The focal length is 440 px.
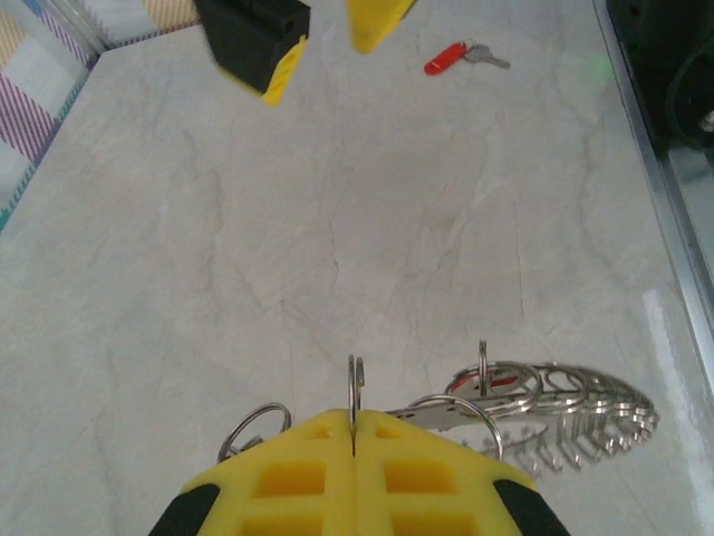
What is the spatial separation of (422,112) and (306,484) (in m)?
0.403

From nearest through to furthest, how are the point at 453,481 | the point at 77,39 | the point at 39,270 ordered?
the point at 453,481
the point at 39,270
the point at 77,39

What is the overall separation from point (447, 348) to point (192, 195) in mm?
318

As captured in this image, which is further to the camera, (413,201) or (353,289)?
(413,201)

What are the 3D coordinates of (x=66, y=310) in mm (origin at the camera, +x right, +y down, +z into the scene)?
(-290, 42, 443)

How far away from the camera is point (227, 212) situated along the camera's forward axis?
0.438 metres

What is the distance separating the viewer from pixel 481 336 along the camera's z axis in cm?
29.9

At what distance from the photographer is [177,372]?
0.363m

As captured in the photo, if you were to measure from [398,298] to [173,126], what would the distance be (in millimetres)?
391

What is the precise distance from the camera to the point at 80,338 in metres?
0.417

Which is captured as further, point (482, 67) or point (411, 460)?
point (482, 67)

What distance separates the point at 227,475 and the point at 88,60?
892mm

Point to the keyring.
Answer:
(536, 404)

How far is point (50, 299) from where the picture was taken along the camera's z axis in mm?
459

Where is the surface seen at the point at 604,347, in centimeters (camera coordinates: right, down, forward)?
(15.8, 4.9, 27.1)

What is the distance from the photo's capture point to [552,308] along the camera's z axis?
29.3 cm

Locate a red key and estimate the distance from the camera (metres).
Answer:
[446, 57], 0.443 metres

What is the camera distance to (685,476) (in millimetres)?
229

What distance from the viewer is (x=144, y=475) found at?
1.072ft
